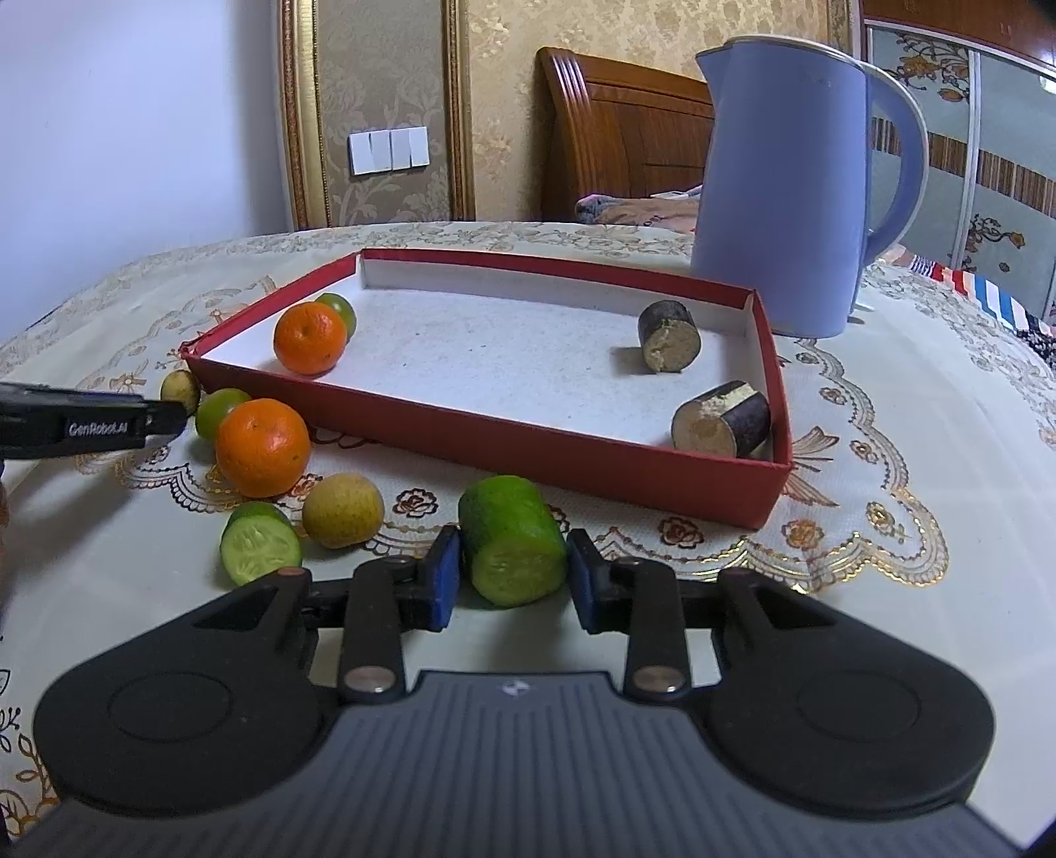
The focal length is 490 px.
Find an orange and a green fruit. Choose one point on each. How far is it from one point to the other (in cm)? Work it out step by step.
Orange: pixel (262, 442), depth ≈ 18.3 cm
Green fruit: pixel (511, 537), depth ≈ 12.6 cm
Difference in the image plane ≈ 10.5 cm
Depth difference = 18.3 − 12.6 = 5.7 cm
Straight-line distance = √(difference in the image plane² + depth difference²) = √(10.5² + 5.7²) = 11.9 cm
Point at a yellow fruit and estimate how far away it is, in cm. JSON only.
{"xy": [342, 513], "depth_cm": 16.4}
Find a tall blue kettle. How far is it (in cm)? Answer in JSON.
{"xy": [783, 216], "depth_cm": 29.8}
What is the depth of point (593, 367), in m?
0.278
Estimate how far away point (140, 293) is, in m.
0.472
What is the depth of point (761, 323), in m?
0.264
